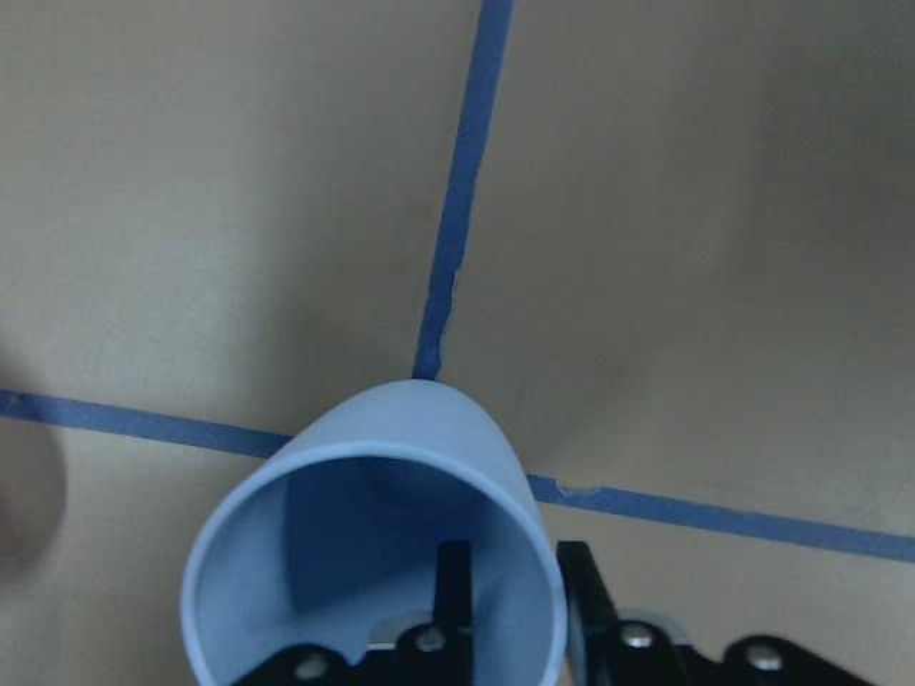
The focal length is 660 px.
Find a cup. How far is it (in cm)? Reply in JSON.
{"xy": [316, 553], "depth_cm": 19.9}
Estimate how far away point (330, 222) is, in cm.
23.4
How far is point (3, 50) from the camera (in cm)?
22.1
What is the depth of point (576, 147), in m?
0.23
